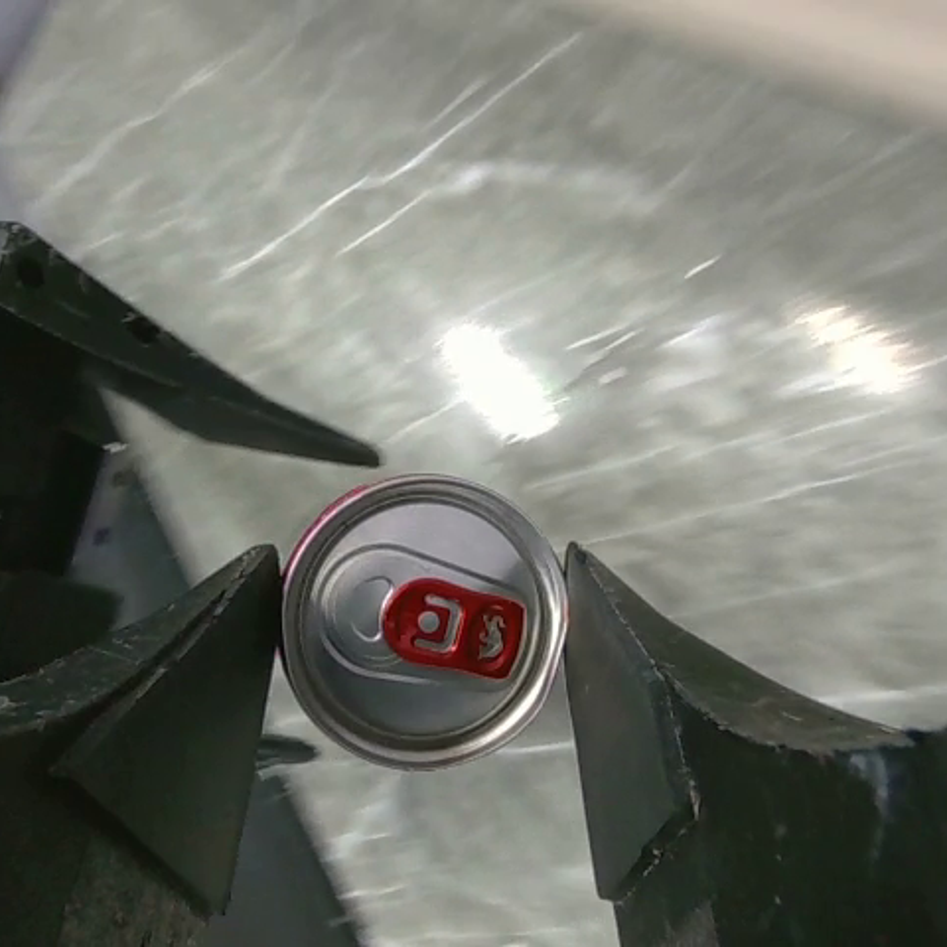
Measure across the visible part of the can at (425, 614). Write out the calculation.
Actual span ≈ 5.1 cm
Endpoints: (425, 476), (425, 768)
Span in the image = 768 - 476 = 292 px
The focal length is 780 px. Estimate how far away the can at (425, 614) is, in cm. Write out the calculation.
Distance from the camera = focal length * actual span / span in the image = 780 * 5.1 / 292 = 13.6 cm
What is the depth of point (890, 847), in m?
0.041
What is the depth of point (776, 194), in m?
0.290
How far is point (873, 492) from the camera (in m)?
0.267
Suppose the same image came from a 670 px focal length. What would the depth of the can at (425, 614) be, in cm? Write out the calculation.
Distance from the camera = focal length * actual span / span in the image = 670 * 5.1 / 292 = 11.7 cm
